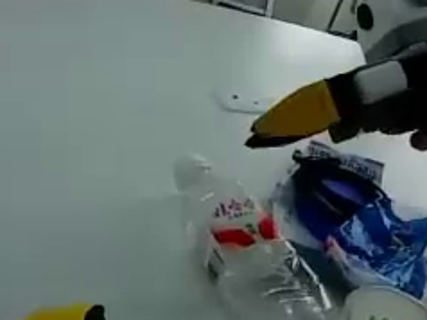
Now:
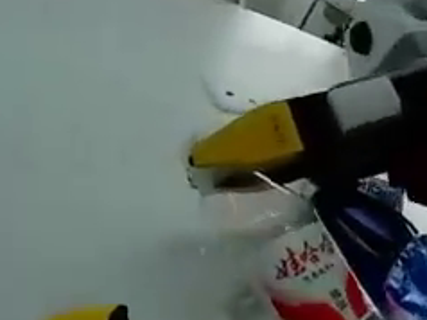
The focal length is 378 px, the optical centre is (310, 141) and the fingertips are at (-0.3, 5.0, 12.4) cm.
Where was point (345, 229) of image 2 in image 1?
[317, 195]
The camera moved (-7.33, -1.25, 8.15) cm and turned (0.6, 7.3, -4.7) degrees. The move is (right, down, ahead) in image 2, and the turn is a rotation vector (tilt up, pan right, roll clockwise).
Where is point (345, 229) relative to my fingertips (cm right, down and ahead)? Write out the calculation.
In image 1: (317, 195)
Lens distortion: small
Without the rotation = (317, 195) rotated by (-0.6, -7.3, 4.7) degrees = (264, 198)
Parallax in x = 264 - 345 = -81 px
Pixels from centre = 264 - 310 = -46 px
Depth = (focal length * move right - pixels from centre * move ahead) / parallax = (378 * (-7.33) - (-46) * 8.15) / (-81) = (-2770.74 - (-374.9)) / (-81) = -2395.84 / (-81) = 29.6 cm
Right of the camera = (x - centre x) * depth / focal length = (345 - 310) * 29.6 / 378 = 2.7 cm
Down from the camera = (y - centre y) * depth / focal length = (229 - 141) * 29.6 / 378 = 6.9 cm
Offset = (right, down, depth) - fingertips = (2.7, 6.9, 29.6) - (-0.3, 5.0, 12.4) = (3.0, 1.9, 17.2) cm
Would closing now pinch that exact spot? no
